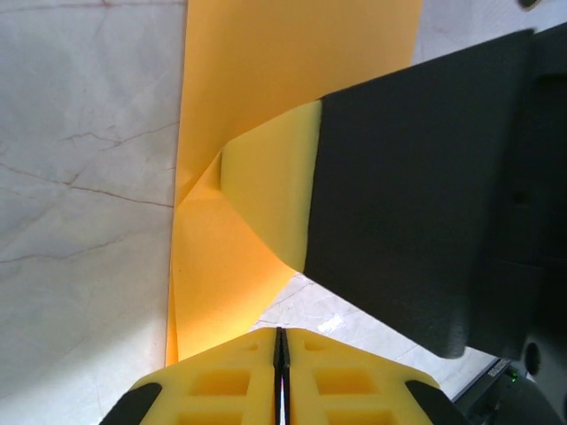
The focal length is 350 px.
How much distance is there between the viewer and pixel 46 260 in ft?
0.259

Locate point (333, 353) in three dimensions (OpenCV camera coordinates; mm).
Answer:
(12, 29, 73)

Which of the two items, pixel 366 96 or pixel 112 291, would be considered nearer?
pixel 366 96

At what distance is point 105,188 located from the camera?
0.083 metres

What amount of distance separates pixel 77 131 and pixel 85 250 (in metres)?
0.028

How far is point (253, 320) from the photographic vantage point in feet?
0.409

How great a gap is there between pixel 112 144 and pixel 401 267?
0.227ft

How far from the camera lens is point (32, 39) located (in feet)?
0.221

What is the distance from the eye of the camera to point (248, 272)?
11.7 cm

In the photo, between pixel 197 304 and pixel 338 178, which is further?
pixel 197 304

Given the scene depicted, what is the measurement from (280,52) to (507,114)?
0.068 metres

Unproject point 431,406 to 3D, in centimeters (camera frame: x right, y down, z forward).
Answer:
(2.5, 3.1, 5.6)

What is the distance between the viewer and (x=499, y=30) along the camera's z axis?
177 millimetres

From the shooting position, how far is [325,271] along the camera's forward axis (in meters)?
0.069

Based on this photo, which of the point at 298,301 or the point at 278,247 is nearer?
the point at 278,247

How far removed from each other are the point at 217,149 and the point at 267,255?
0.137 feet

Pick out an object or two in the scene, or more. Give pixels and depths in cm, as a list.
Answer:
- sheet (266, 70): 10.1 cm

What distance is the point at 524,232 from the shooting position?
0.055 m
